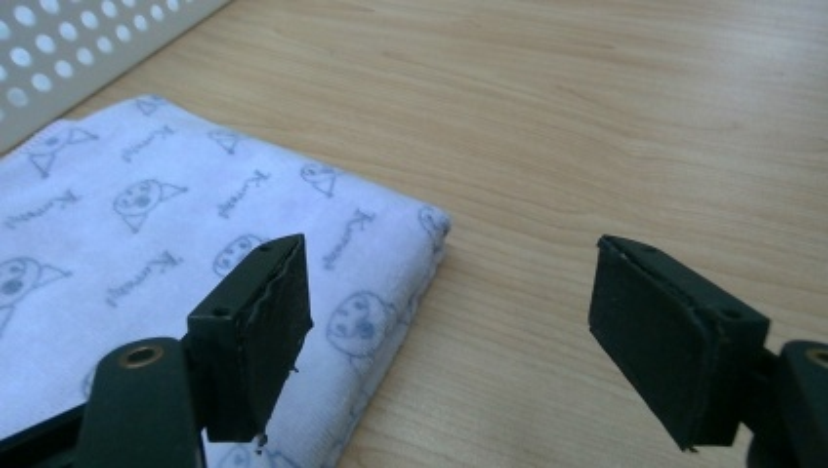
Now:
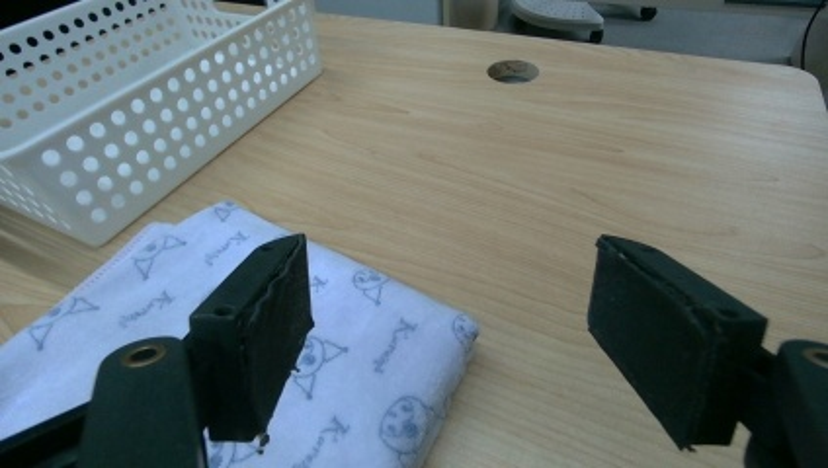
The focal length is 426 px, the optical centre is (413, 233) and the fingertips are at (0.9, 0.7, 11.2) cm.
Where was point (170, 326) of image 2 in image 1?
[75, 228]
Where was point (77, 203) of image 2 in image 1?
out of view
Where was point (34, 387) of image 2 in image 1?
out of view
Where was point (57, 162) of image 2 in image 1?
out of view
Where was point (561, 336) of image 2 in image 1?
[545, 236]
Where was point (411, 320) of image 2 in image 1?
[368, 210]
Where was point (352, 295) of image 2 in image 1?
[299, 187]
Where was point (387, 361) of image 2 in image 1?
[339, 256]
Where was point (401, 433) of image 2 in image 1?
[353, 333]
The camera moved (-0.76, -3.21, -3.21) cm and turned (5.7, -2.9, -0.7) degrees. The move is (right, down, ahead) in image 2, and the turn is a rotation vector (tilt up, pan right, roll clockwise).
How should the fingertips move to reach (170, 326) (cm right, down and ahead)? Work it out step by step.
Match in image 1: (75, 228)
Lens distortion: small
Without the rotation = (75, 228) rotated by (-5.7, 2.9, 0.7) degrees = (108, 266)
Disparity in x = 108 - 170 = -62 px
Pixels from centre = 108 - 413 = -305 px
Depth = (focal length * move right - pixels from centre * move ahead) / disparity = (426 * (-0.76) - (-305) * (-3.21)) / (-62) = (-323.76 - 979.05) / (-62) = -1302.81 / (-62) = 21.0 cm
Right of the camera = (x - centre x) * depth / focal length = (170 - 413) * 21.0 / 426 = -12.0 cm
Down from the camera = (y - centre y) * depth / focal length = (326 - 233) * 21.0 / 426 = 4.6 cm
Offset = (right, down, depth) - fingertips = (-12.0, 4.6, 21.0) - (0.9, 0.7, 11.2) = (-12.9, 3.9, 9.8) cm
Between the fingers? no
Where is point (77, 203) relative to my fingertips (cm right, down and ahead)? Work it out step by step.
Match in image 1: out of view, so can't triangulate
Estimated depth: about 25.8 cm
Right of the camera: about -20.6 cm
Down from the camera: about -1.8 cm
Offset = (right, down, depth) - fingertips = (-20.6, -1.8, 25.8) - (0.9, 0.7, 11.2) = (-21.5, -2.5, 14.6) cm
Between the fingers? no
